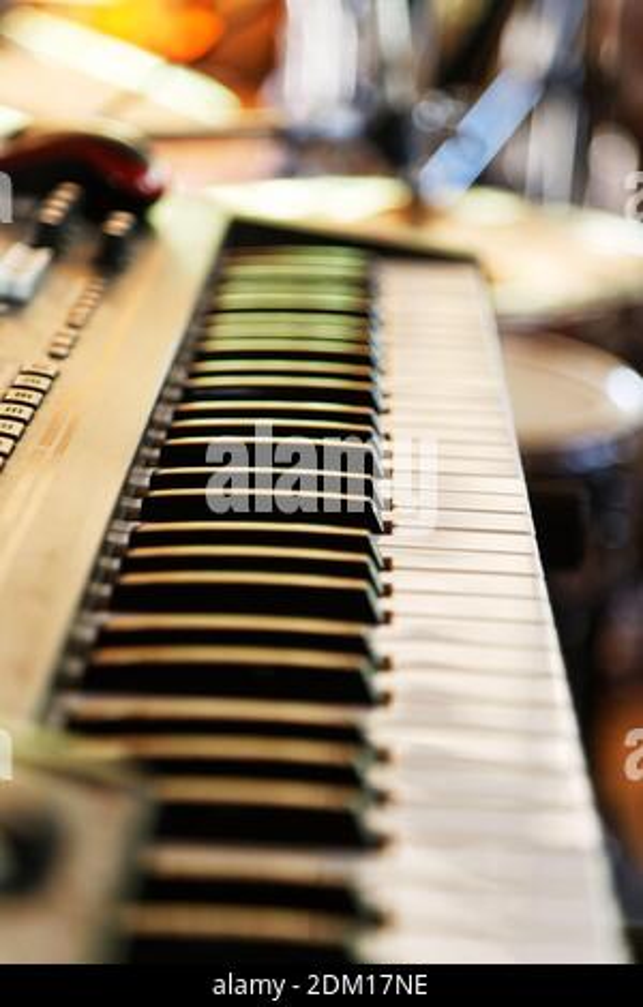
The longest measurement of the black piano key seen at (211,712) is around 9.0 cm.
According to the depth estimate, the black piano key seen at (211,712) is 58.3 cm from the camera.
